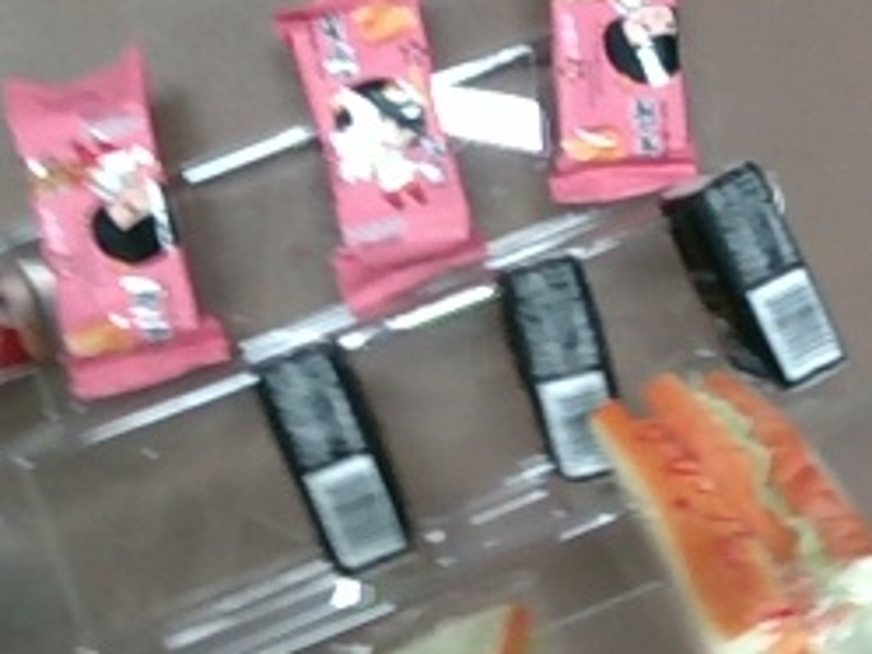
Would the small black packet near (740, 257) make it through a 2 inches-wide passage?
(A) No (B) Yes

B

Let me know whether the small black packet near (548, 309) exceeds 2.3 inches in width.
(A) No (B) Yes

A

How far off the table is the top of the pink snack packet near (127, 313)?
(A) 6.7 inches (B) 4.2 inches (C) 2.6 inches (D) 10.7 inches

C

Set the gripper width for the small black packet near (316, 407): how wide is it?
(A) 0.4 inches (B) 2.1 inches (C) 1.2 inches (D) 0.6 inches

C

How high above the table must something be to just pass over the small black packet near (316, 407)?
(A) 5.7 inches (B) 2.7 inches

A

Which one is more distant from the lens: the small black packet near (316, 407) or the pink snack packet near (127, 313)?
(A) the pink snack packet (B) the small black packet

A

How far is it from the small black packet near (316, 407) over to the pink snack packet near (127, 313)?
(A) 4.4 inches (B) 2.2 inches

A

